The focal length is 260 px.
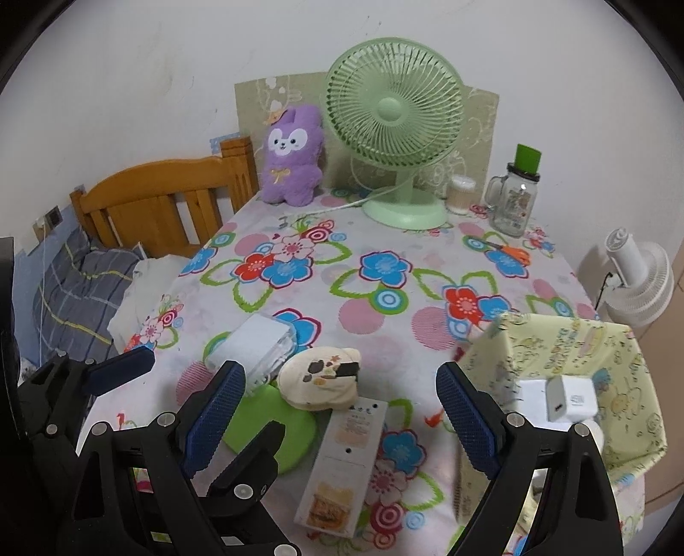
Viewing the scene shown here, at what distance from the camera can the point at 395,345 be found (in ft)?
0.904

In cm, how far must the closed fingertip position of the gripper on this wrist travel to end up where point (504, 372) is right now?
10.9

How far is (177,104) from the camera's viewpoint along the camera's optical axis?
1.528 ft

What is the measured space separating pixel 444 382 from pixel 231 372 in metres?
0.092

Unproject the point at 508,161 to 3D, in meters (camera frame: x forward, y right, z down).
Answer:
(0.470, 0.398, -0.311)

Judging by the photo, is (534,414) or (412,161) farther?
(412,161)

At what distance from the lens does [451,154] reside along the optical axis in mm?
500

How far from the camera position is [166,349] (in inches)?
10.57

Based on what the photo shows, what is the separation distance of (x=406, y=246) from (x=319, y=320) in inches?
7.90

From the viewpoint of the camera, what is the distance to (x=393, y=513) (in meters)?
0.152

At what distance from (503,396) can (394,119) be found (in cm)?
34.5

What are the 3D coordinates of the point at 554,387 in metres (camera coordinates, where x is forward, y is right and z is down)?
(0.193, 0.223, 0.098)

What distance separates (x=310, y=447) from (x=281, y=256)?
28.3 cm

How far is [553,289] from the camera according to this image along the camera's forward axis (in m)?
0.334

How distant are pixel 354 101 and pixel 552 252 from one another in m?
0.480

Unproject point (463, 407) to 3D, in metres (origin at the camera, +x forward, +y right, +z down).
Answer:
(0.085, 0.046, 0.043)

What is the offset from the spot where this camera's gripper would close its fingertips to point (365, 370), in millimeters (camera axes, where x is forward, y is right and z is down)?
(125, 24, 40)

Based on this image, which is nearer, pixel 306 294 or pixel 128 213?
pixel 306 294

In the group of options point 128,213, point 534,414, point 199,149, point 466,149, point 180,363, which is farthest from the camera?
point 128,213

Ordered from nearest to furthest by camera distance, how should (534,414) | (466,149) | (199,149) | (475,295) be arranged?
1. (534,414)
2. (475,295)
3. (466,149)
4. (199,149)

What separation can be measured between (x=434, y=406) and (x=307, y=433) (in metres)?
0.120

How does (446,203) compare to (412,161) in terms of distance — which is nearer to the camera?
(412,161)

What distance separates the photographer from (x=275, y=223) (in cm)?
47.6

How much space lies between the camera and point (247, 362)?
0.219 meters

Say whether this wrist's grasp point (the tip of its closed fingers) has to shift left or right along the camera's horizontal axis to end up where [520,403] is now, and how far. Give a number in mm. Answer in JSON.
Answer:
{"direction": "right", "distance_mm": 105}

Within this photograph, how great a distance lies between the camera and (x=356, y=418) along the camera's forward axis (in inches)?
7.84

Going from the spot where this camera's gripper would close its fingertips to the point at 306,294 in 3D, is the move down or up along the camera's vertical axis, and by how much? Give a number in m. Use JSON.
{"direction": "up", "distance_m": 0.035}
